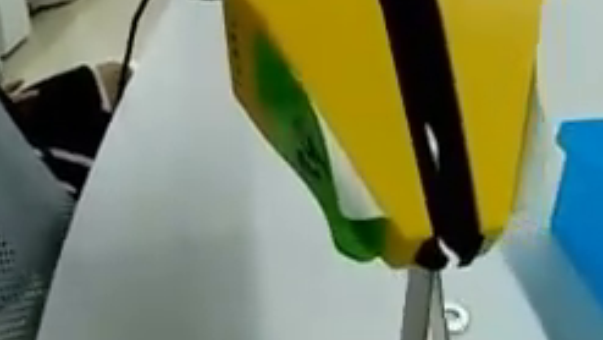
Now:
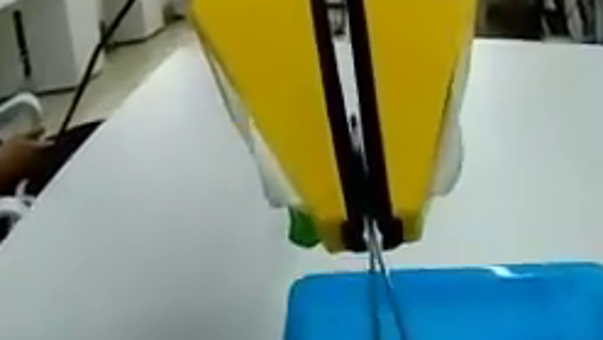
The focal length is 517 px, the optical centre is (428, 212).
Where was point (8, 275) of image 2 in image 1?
[125, 186]
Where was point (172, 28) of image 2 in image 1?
out of view
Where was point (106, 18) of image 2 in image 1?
out of view
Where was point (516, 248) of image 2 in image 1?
out of view
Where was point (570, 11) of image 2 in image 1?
out of view
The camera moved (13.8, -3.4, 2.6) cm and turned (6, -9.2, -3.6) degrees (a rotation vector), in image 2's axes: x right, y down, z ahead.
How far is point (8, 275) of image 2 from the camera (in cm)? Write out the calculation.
In image 1: (125, 186)
Lens distortion: too large to triangulate
Depth by eye ≈ 23.7 cm
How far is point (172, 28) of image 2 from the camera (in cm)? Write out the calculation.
In image 1: out of view, so can't triangulate
Depth by eye ≈ 383.1 cm
